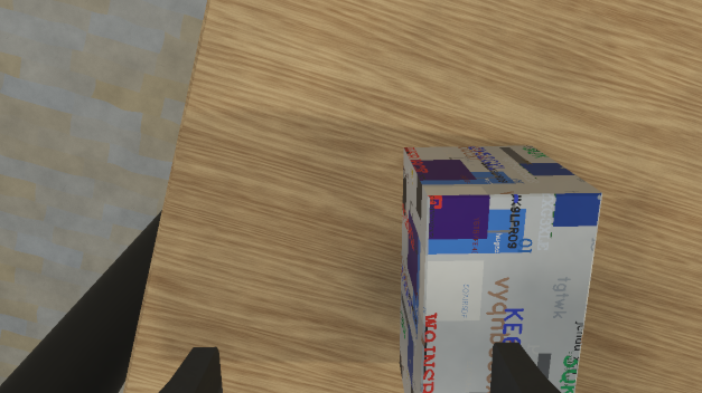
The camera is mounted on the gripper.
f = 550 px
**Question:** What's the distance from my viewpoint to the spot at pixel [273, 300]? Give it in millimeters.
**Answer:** 300mm

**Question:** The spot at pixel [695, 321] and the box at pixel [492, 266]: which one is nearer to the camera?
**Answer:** The box at pixel [492, 266]

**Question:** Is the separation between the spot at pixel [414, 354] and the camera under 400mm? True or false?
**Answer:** True

